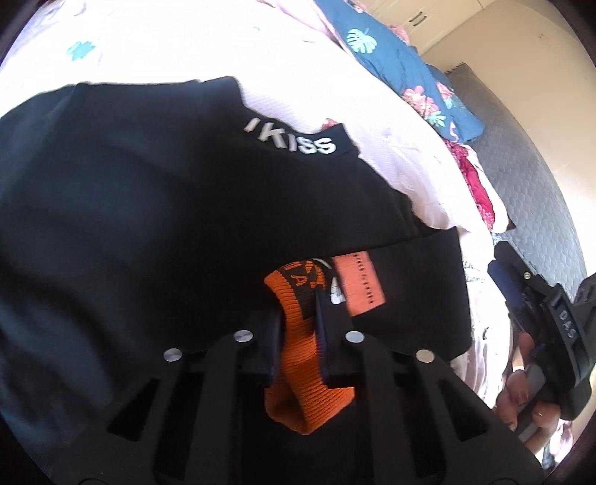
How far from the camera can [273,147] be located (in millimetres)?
175

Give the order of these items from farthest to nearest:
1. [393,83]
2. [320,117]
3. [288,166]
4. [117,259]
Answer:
[393,83] > [320,117] > [288,166] > [117,259]

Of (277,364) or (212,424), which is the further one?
(277,364)

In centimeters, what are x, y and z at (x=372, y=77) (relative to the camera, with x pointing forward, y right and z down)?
(64.7, 26.8, -57.6)

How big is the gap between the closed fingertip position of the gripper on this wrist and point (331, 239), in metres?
0.058

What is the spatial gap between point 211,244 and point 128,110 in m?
0.113

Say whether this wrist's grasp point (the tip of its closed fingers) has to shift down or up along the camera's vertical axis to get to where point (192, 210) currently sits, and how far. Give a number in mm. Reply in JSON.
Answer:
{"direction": "up", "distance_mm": 50}

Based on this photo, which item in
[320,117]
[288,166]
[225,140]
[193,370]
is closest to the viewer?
[193,370]

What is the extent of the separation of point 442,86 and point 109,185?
1331 millimetres

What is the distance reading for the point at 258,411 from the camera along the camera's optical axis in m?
0.097

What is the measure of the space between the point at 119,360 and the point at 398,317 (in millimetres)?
190

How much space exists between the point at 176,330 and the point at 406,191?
0.329 m

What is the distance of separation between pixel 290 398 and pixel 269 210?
0.372 ft

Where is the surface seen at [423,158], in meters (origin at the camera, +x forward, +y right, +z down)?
(0.436, 0.281, -0.177)

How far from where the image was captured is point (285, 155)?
179 mm

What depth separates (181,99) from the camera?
0.133 metres

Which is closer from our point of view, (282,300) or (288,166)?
(282,300)

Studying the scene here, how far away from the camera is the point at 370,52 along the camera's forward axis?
1.995ft

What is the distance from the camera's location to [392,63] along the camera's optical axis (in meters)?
0.634

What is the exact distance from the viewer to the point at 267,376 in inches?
2.51

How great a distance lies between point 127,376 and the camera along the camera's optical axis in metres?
0.066

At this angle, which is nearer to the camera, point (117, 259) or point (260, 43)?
point (117, 259)

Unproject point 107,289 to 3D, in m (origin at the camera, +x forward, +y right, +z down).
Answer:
(0.077, -0.087, 0.024)

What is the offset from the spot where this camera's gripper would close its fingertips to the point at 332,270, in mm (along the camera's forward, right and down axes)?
(21, 24, -13)

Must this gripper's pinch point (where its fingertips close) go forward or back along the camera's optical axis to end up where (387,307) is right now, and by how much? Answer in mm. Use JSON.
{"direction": "forward", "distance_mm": 36}

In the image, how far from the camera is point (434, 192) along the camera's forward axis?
15.88 inches

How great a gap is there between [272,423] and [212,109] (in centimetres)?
21.4
